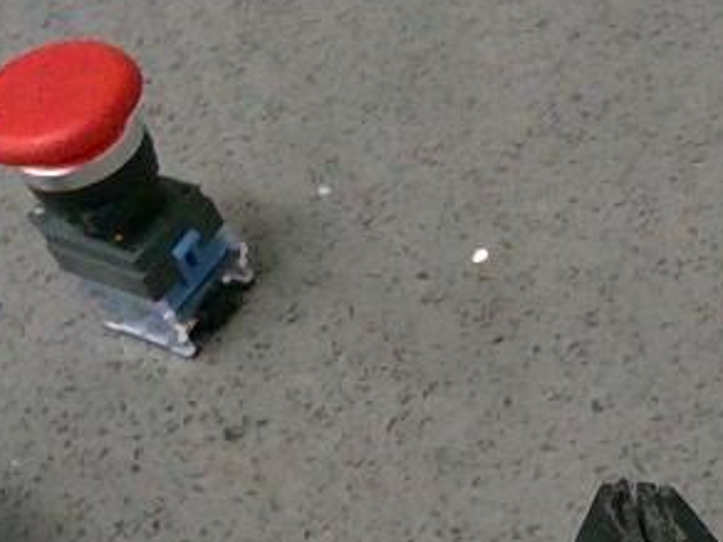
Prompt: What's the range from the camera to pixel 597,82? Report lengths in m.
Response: roughly 0.308 m

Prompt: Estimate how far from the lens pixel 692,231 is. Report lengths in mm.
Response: roughly 261 mm

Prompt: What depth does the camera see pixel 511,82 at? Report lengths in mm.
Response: roughly 318 mm

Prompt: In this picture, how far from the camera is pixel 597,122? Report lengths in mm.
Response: roughly 297 mm

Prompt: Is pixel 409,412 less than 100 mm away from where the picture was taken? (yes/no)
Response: no

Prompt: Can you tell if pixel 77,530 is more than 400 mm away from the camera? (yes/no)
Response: no

